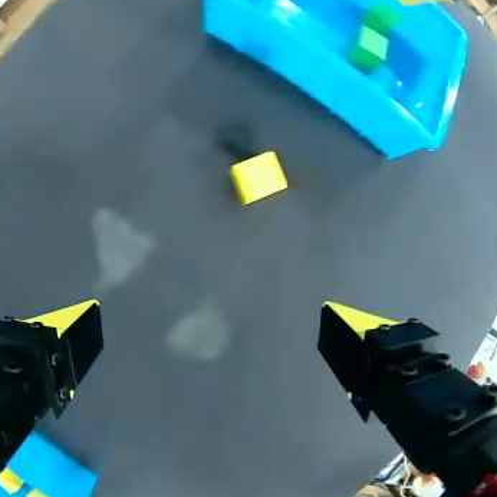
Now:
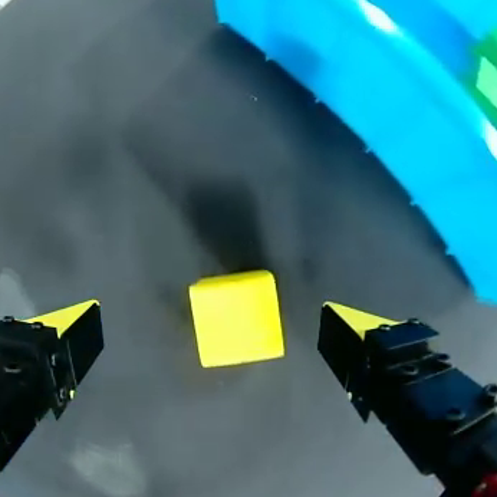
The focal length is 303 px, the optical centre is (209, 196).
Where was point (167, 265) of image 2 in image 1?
[214, 169]
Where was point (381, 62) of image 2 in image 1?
[301, 50]
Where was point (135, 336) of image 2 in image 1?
[205, 215]
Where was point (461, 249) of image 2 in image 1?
[367, 131]
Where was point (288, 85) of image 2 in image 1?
[253, 65]
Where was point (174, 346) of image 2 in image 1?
[229, 213]
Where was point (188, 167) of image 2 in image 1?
[212, 116]
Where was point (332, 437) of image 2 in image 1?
[332, 255]
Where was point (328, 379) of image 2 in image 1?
[316, 215]
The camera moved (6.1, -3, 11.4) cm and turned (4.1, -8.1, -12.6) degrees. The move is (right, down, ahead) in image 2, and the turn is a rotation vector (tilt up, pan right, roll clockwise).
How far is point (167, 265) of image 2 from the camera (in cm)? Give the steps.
In image 1: (214, 169)
Lens distortion: small
Without the rotation = (214, 169) rotated by (-4.1, 8.1, 12.6) degrees = (260, 197)
Disparity in x = 260 − 167 = 93 px
Pixels from centre = 260 − 209 = 51 px
Depth = (focal length × move right − pixels from centre × move ahead) ÷ disparity = (303 × 6.1 − 51 × 11.4) ÷ 93 = (1848.3 − 581.4) ÷ 93 = 1266.9 ÷ 93 = 13.6 cm
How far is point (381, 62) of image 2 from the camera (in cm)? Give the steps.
In image 1: (301, 50)
Lens distortion: too large to triangulate
Depth ≈ 8.2 cm
